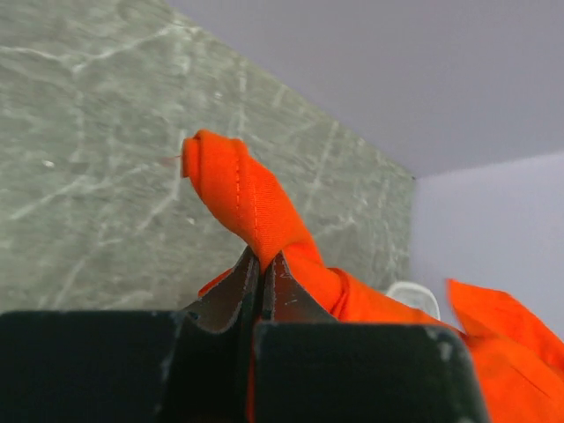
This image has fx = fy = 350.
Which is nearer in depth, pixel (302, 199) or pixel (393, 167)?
Pixel (302, 199).
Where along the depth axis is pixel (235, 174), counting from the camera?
~12.1 centimeters.
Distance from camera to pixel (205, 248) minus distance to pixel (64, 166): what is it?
~10.7 centimeters.
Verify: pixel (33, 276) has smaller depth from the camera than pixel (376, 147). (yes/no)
Yes.
